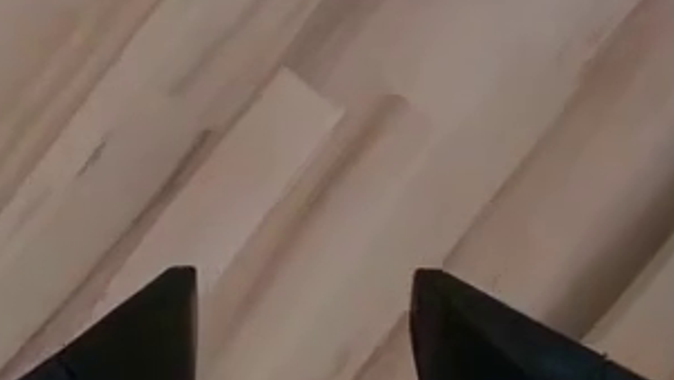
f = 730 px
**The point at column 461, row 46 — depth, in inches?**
15.9

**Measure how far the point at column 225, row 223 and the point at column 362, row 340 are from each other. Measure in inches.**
3.9

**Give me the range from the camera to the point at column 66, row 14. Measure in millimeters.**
367

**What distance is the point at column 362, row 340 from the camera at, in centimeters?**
40.7

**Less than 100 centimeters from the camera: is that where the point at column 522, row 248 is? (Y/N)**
Y

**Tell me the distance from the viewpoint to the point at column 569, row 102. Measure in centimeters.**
41.8

